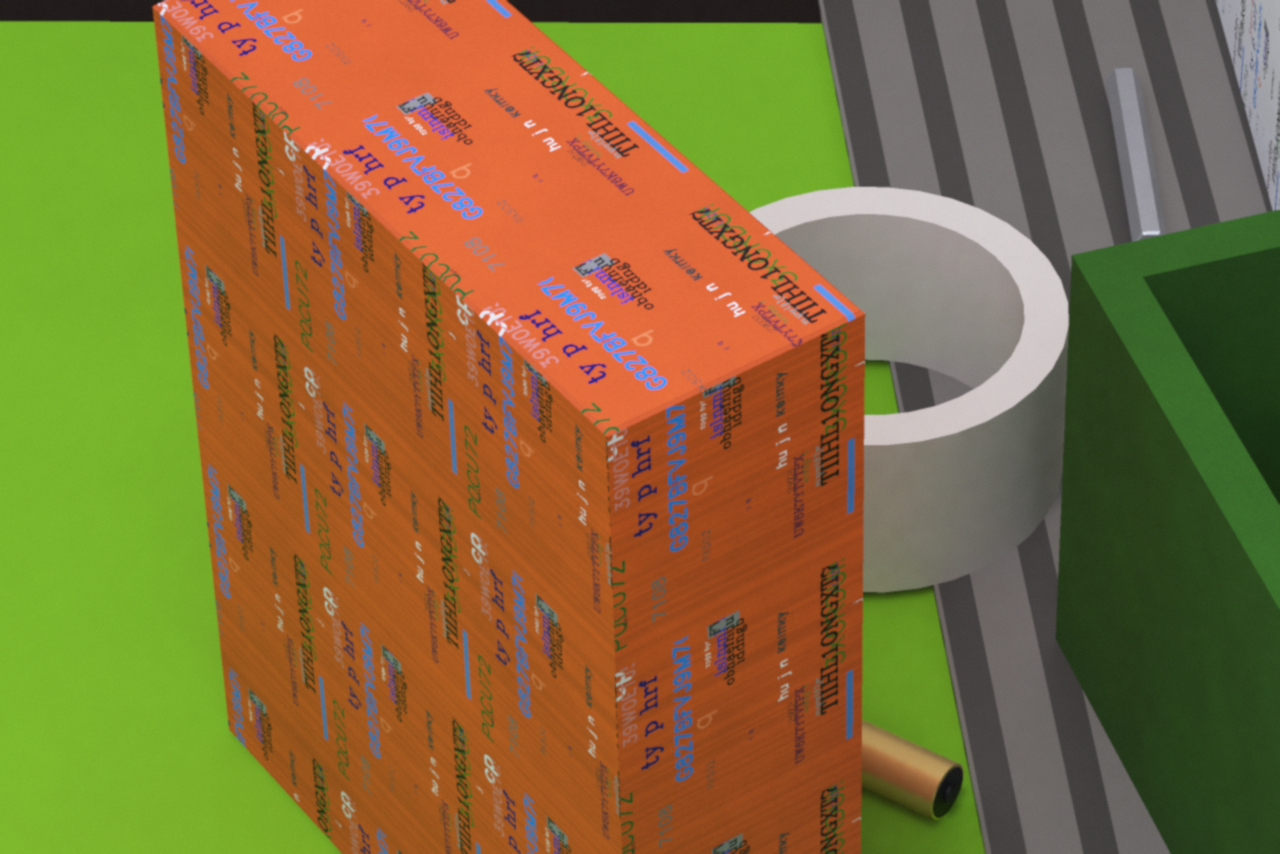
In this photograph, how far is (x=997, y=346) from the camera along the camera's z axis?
1300 mm

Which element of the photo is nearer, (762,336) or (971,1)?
(762,336)

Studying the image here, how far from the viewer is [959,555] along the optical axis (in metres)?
1.26

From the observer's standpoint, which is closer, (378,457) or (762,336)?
(762,336)

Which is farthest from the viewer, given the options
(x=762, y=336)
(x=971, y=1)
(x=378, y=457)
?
(x=971, y=1)

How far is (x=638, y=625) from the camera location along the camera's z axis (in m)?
1.03

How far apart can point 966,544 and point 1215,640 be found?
14.0cm

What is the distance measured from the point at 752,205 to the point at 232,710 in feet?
0.77

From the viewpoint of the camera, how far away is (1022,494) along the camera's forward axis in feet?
4.15

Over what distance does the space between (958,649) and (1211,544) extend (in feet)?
0.46

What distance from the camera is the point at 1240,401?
3.933 ft

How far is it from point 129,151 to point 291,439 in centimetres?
29.4

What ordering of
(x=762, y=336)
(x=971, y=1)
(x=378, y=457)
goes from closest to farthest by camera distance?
(x=762, y=336), (x=378, y=457), (x=971, y=1)

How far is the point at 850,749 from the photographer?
1.09 metres

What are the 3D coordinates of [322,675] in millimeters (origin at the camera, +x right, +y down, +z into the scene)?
(-71, 56, 1168)

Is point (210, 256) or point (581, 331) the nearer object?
point (581, 331)

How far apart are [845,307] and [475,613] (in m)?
0.12

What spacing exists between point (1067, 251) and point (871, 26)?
110mm

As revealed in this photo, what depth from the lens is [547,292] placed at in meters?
1.02

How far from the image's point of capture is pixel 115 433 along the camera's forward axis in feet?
4.32

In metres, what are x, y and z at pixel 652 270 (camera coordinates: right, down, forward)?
(0.002, -0.031, 1.024)

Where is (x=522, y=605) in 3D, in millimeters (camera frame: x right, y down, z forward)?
(-24, 36, 1056)

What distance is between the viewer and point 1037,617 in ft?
4.12
